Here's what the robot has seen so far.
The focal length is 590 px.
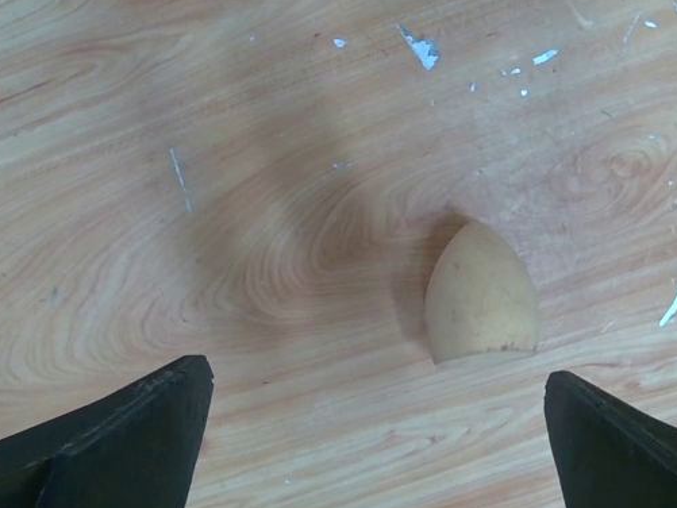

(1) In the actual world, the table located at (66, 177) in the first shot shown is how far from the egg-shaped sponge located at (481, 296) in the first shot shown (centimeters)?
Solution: 14.5 centimetres
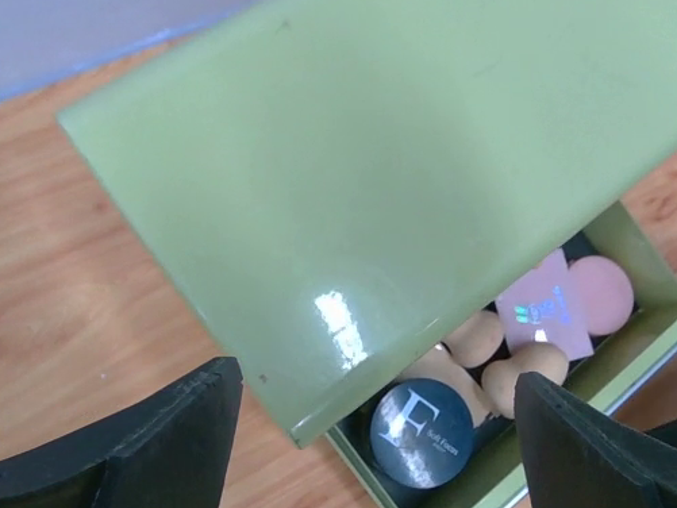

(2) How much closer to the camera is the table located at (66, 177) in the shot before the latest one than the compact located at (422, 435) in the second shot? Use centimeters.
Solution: 14.0 centimetres
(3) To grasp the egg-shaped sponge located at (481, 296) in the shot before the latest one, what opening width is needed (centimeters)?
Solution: 3.6 centimetres
